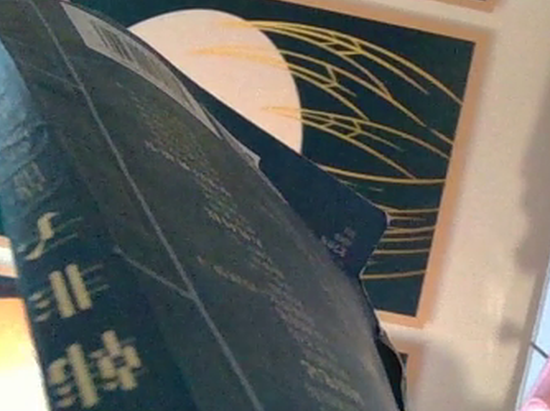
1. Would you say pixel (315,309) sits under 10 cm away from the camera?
yes
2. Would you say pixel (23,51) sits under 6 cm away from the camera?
no
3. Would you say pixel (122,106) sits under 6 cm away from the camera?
no
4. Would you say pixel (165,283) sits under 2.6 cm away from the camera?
no
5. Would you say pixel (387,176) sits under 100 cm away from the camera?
yes
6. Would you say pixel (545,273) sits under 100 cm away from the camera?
yes
